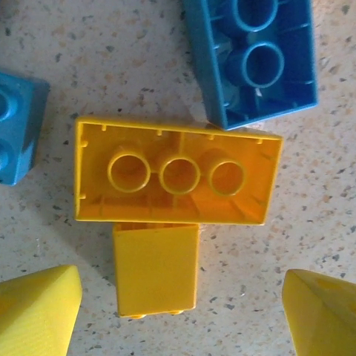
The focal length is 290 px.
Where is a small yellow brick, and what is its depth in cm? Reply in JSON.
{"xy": [156, 267], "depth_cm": 10.8}
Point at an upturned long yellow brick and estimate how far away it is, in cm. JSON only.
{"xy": [177, 174], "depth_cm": 9.3}
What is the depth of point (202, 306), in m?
0.138
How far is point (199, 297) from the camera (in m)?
0.136
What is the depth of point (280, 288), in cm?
14.3
